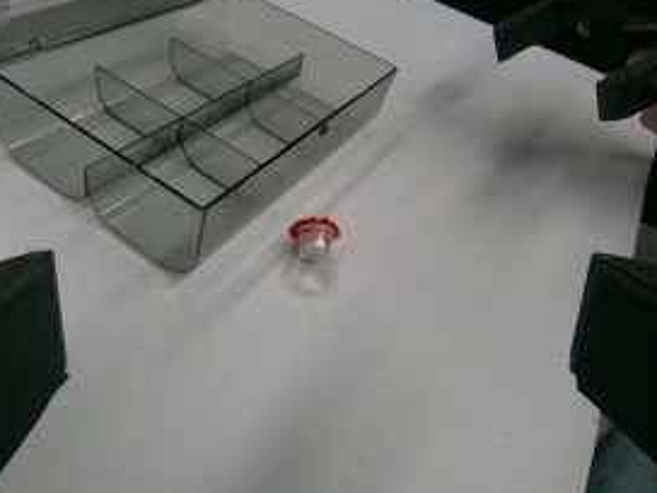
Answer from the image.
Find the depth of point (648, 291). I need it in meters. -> 0.078 meters.
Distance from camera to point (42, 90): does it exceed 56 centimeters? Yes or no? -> No.
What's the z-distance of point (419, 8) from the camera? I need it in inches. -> 20.5 inches.
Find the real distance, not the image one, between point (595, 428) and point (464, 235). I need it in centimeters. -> 11.0 centimeters.
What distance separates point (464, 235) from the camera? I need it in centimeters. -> 29.6 centimeters.
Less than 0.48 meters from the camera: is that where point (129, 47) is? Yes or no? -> Yes.
